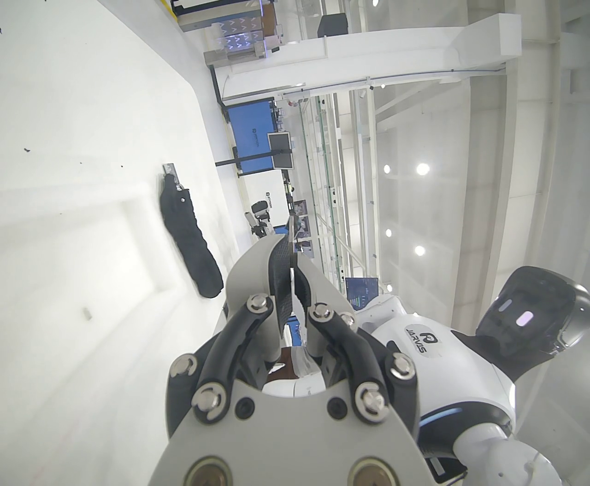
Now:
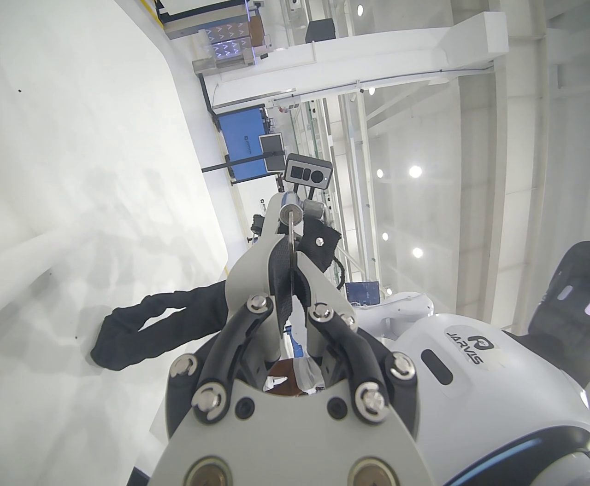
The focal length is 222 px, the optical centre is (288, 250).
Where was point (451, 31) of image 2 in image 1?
[464, 30]
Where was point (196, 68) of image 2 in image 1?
[207, 59]
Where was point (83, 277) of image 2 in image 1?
[159, 284]
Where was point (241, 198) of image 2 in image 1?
[246, 190]
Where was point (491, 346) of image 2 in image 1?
[435, 341]
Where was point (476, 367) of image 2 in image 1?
[420, 354]
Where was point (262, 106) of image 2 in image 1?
[272, 99]
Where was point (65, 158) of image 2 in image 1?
[145, 206]
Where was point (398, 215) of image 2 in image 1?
[402, 213]
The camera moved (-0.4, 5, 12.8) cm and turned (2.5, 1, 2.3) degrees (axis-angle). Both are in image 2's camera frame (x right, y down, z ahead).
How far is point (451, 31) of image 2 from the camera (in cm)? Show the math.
Match in image 1: (464, 30)
Lens distortion: too large to triangulate
Estimated depth ≈ 321.2 cm
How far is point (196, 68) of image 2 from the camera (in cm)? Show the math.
Match in image 1: (207, 59)
Lens distortion: too large to triangulate
Estimated depth ≈ 355.2 cm
